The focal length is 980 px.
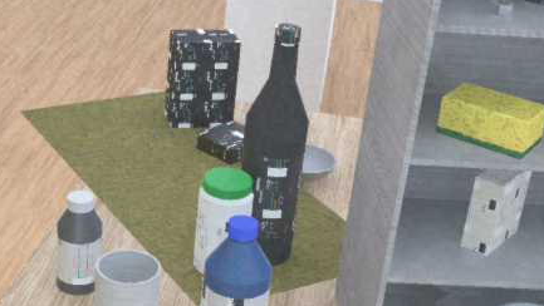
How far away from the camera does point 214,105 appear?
1.57 metres

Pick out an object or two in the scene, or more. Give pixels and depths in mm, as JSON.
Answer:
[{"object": "block", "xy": [429, 301], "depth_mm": 1141}, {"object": "box", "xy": [223, 142], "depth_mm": 1477}]

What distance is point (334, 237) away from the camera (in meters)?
1.31

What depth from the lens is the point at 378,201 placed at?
100.3 cm

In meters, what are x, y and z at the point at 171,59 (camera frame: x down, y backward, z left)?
(-0.150, -1.554, 0.161)

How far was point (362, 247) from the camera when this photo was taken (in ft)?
3.48

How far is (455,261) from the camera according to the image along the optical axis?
1020mm

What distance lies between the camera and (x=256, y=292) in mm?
978

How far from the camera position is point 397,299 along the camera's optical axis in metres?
1.18

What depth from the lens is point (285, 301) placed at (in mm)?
1160
